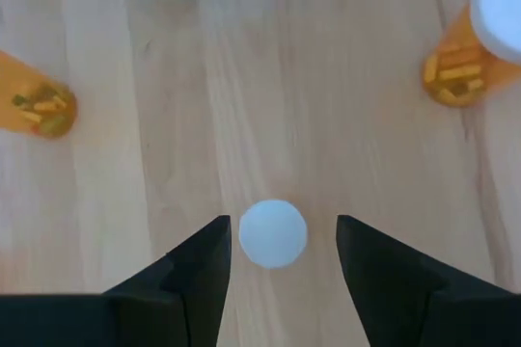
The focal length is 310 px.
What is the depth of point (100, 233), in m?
0.19
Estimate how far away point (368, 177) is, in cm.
17.5
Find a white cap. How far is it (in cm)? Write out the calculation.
Location: (274, 232)
Opposite edges: (238, 234), (307, 234)
Apparent span = 307 - 238 = 69 px
Actual span ~ 2.7 cm
Distance from the camera = focal length * actual span / apparent span = 310 * 2.7 / 69 = 12.1 cm
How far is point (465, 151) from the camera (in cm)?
16.9
